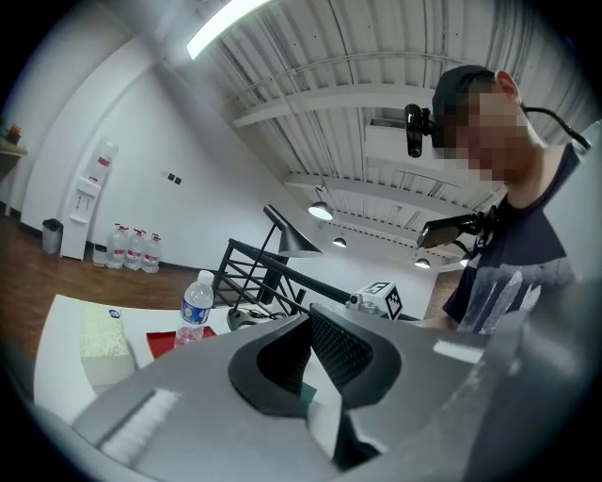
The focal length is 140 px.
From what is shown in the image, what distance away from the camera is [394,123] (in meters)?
1.24

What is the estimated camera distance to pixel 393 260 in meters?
4.24

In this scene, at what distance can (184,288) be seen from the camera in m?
1.65

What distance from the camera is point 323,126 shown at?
186.7 centimetres

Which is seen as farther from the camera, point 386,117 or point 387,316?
point 386,117

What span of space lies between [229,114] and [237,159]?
0.85m

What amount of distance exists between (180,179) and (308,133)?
2190 millimetres

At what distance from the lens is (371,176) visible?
8.148 ft

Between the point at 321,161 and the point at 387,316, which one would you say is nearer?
the point at 387,316

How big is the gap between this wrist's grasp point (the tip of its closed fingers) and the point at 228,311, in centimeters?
60.0

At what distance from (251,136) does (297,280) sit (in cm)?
285.9

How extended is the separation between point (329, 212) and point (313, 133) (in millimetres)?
1402

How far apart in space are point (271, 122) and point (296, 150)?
0.76 m

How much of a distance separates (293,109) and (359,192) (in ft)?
6.13

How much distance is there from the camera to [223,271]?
1.42 m

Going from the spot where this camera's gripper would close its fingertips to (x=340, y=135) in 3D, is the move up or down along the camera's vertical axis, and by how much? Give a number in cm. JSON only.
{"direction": "up", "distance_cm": 165.9}

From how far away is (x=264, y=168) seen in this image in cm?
293.8

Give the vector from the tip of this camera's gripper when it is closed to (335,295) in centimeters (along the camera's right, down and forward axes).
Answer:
(19.6, 33.5, 80.6)

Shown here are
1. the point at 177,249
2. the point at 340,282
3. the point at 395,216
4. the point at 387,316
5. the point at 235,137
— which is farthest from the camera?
the point at 340,282

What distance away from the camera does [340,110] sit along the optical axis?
4.914 ft

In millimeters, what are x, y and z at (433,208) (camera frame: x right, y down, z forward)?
(2346, -540, 2067)

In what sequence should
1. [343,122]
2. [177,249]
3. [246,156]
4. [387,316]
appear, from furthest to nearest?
[246,156]
[177,249]
[343,122]
[387,316]

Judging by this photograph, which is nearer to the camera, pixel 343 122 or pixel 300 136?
pixel 343 122

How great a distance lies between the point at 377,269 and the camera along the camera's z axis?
4.29 m

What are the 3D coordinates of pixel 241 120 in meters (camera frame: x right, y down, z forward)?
(-1.078, -1.991, 1.874)

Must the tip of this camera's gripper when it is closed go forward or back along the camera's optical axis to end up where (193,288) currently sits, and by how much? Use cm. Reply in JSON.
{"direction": "forward", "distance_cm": 13.3}

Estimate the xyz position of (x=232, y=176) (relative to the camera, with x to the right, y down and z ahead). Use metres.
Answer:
(-1.371, -1.164, 2.406)
